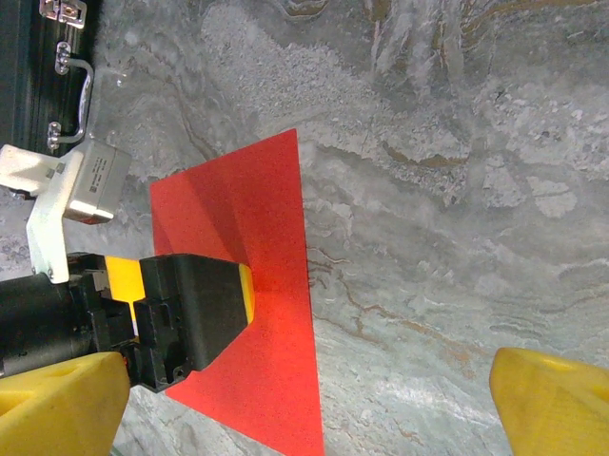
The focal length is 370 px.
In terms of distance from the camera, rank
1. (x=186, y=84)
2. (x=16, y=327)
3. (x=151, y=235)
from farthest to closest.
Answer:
(x=151, y=235)
(x=186, y=84)
(x=16, y=327)

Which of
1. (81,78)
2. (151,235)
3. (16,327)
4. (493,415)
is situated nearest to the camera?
(493,415)

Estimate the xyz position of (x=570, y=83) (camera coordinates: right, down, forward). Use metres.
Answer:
(0.088, -0.049, 0.122)

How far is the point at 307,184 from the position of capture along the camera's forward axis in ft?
0.681

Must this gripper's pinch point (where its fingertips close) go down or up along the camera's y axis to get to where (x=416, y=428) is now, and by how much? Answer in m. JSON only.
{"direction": "down", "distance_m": 0.055}

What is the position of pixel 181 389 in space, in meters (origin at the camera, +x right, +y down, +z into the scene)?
(-0.108, 0.140, 0.320)

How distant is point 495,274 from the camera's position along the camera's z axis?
14.1 centimetres

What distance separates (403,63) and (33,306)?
0.679ft

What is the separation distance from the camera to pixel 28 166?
0.680ft

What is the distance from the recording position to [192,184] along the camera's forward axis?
29.3 cm

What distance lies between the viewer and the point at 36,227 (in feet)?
0.627

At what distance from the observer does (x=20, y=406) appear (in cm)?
6.9

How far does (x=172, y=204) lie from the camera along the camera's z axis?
0.317 m

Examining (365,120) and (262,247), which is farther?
(262,247)

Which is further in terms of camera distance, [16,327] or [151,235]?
[151,235]

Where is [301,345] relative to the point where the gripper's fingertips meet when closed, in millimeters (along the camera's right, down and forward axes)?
(-4, 32, 122)

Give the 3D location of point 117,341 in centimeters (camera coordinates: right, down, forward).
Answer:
(-9.1, 5.5, 17.8)

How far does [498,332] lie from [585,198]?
0.057 m

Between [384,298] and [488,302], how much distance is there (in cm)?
4.7

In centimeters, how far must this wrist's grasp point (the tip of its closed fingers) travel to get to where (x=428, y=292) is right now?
8.5

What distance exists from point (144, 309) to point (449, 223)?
0.146m

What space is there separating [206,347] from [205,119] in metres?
0.170

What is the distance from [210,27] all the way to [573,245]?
263 mm

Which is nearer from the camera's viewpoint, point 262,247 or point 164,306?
point 164,306

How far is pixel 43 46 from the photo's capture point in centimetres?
40.1

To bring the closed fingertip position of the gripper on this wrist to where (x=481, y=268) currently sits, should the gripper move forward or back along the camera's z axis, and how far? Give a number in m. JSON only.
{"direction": "forward", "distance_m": 0.051}

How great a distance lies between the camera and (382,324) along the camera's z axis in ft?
0.581
